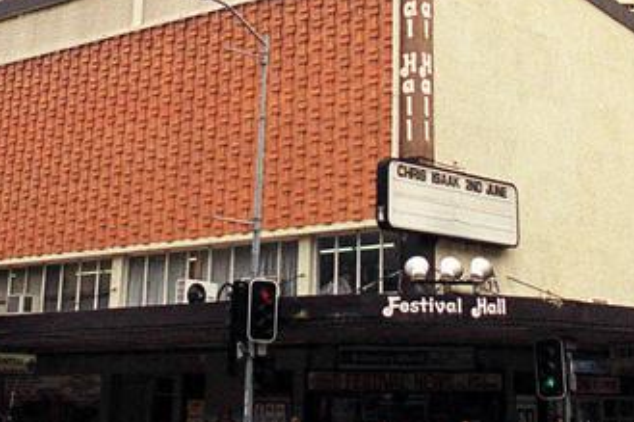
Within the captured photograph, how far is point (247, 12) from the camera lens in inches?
935

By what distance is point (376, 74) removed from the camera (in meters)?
20.8

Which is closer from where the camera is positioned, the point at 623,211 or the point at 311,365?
the point at 311,365

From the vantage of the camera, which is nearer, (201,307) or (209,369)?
(201,307)

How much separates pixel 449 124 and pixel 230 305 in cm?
627

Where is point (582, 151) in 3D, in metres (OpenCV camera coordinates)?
(6.72, -1.51, 24.53)

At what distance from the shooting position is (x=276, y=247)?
71.6 feet

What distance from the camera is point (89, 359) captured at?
25.6m

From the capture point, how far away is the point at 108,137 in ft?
84.4

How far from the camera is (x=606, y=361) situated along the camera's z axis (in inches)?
963

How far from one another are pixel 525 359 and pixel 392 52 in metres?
7.85

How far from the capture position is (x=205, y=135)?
23.7 m

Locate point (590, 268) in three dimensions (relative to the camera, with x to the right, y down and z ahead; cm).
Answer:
(667, 141, 2368)

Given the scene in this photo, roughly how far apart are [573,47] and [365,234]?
28.4 feet

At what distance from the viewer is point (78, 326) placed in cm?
2102

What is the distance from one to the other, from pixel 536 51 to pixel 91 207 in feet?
39.6

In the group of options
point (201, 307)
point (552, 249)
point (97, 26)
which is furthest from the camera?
point (97, 26)

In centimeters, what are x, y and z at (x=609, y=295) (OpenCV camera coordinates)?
(726, 210, 2407)

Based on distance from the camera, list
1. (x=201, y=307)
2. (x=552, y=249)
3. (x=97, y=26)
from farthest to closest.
(x=97, y=26) > (x=552, y=249) > (x=201, y=307)

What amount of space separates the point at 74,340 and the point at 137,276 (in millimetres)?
2492

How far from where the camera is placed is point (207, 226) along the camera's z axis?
75.8 ft

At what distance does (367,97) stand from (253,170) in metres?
3.33

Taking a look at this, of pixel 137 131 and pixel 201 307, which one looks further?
pixel 137 131
